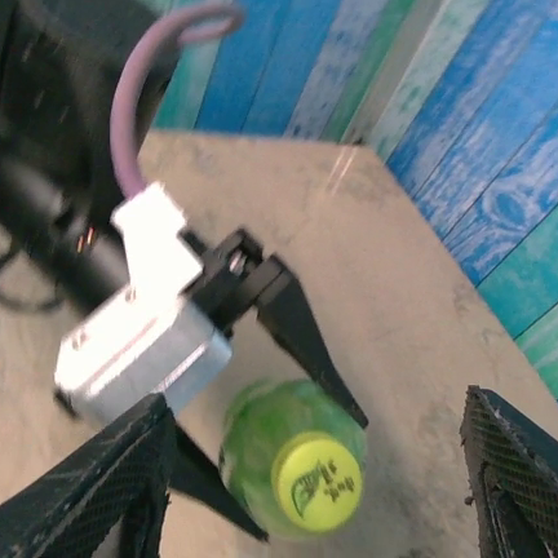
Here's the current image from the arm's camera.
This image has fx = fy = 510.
Prompt: In the gripper's camera frame: up or down to point at the green bottle at (292, 457)?
Response: Down

Prompt: In the gripper's camera frame: up or down to point at the yellow-green cap at (315, 473)?
Response: Down

Prompt: Which way is the green bottle at (292, 457) from the fingertips, left or right, and how far?
Response: Left by 8 millimeters

Prompt: How much reach is still needed along the approach axis to get level with the green bottle at (292, 457)?
Response: 47 millimeters

Prompt: would 90 millimeters of forward travel leave the gripper short of the yellow-green cap at (315, 473)
Return a boolean.
Response: False

